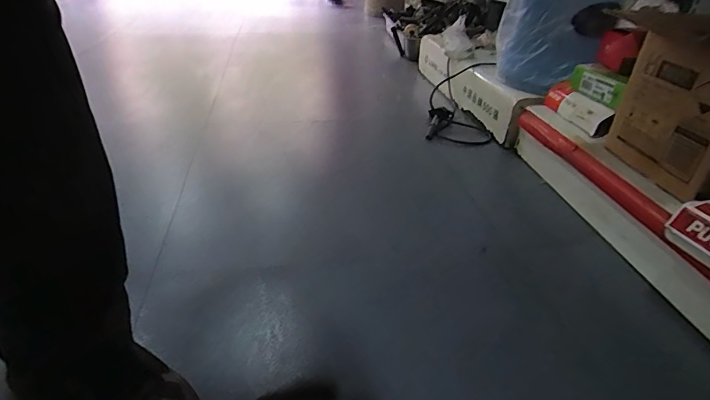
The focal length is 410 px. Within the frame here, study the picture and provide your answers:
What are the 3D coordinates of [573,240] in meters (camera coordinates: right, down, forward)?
(0.448, 0.084, 0.845)

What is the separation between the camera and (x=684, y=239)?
1.879 feet

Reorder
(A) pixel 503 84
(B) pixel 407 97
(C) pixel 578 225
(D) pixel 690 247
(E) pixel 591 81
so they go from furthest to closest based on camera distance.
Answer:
(B) pixel 407 97, (A) pixel 503 84, (E) pixel 591 81, (C) pixel 578 225, (D) pixel 690 247

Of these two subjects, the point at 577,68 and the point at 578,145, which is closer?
the point at 578,145

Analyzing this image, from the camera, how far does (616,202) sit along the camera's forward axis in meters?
0.765

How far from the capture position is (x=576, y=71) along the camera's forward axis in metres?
1.018

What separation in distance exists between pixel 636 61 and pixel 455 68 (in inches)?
23.59

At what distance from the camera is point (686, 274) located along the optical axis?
2.074ft

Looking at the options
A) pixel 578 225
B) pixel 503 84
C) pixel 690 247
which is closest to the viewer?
pixel 690 247

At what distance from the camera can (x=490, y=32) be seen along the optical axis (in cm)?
142.9

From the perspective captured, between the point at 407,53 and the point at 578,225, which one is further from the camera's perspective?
the point at 407,53

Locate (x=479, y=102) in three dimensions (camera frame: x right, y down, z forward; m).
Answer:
(0.368, -0.291, 1.226)

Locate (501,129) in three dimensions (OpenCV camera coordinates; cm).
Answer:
(40.4, -19.3, 113.6)

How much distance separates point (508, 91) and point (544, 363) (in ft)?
2.602

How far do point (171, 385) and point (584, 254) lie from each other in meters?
0.755

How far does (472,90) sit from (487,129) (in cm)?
15.2

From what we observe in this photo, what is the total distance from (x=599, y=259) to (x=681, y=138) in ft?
0.824

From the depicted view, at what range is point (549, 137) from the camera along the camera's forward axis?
95.4 cm

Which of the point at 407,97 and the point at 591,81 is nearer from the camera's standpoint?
the point at 591,81

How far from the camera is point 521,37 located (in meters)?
1.089

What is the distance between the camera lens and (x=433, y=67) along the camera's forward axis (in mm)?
1551

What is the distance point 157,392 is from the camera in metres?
0.434

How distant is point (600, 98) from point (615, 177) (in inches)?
10.20
